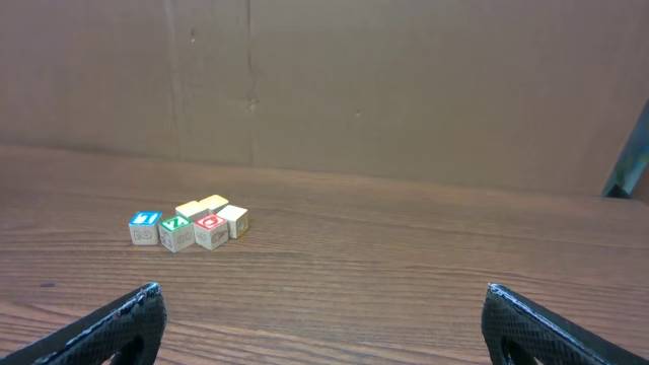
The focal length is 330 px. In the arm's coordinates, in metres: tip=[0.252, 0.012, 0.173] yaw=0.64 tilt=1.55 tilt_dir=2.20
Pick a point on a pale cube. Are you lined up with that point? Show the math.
Pale cube: at (143, 226)
Going straight down, the gripper lands: below the image
Error right in the image ≈ -0.205 m
Error up in the image ≈ 0.259 m
Image right, in the arm's axes = (cos(yaw), sin(yaw)) = (cos(0.64), sin(0.64)) = (0.802, 0.597)
Image up, in the arm's axes = (-sin(yaw), cos(yaw)) = (-0.597, 0.802)
Move = error right × image right + error up × image up = -0.205 × (0.802, 0.597) + 0.259 × (-0.597, 0.802) = (-0.319, 0.085) m
Target = tip + move = (0.252, 0.012) + (-0.319, 0.085) = (-0.067, 0.097) m
Distance to move = √((-0.319)² + 0.085²) = 0.330 m
Lined up (within 0.02 m)? 0.330 ≥ 0.02, so no
